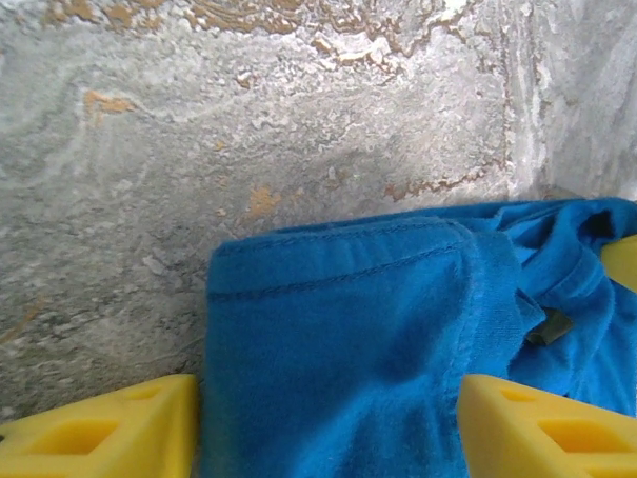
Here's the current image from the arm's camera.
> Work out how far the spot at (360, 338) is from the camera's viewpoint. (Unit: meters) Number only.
0.088
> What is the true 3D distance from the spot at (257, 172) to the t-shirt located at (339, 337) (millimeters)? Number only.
44
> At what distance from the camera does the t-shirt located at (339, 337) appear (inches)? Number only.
3.4
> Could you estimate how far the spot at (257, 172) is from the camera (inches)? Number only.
4.0
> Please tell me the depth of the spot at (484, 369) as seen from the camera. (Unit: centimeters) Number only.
10.4
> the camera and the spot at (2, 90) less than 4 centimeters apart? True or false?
false
